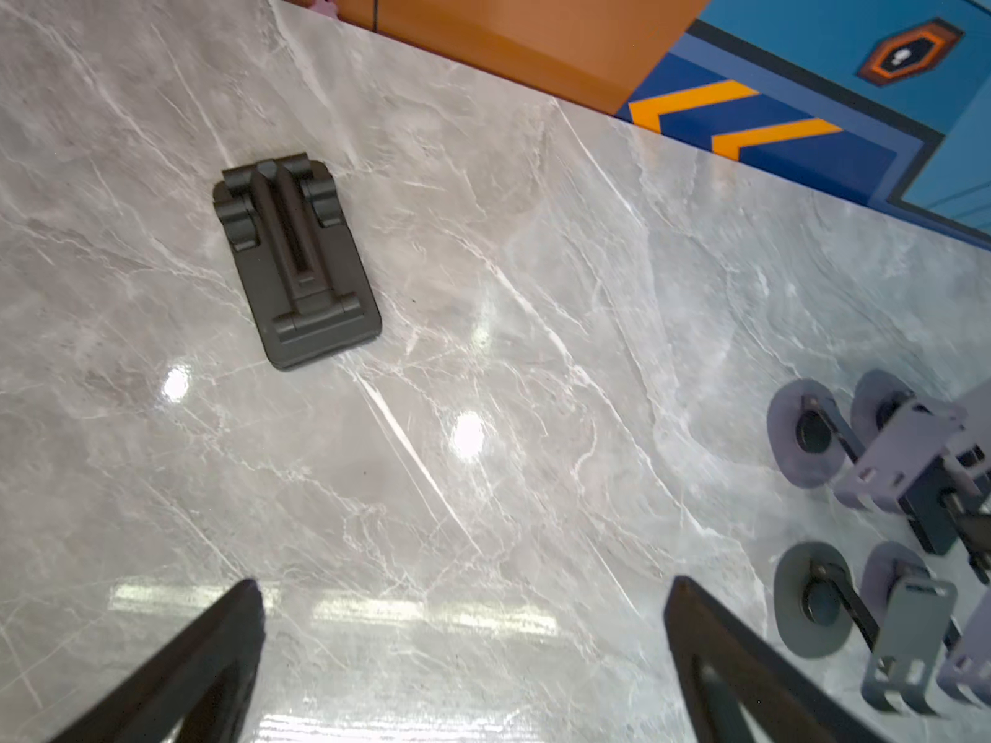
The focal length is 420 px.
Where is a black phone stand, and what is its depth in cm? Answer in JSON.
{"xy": [294, 264], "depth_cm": 23.4}
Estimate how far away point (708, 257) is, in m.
0.344
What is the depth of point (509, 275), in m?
0.297
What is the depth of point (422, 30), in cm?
30.3
